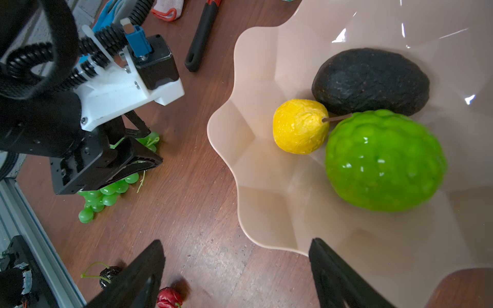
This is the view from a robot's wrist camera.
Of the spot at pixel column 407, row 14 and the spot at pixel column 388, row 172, the spot at pixel column 388, row 172 is higher.
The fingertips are 11.9 centimeters off the table.
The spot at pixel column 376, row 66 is 6.1 centimeters above the table.
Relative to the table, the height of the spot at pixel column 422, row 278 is 5.4 centimeters.
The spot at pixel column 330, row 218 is 2.8 centimeters above the table.
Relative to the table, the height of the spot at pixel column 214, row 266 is 0.0 centimeters.
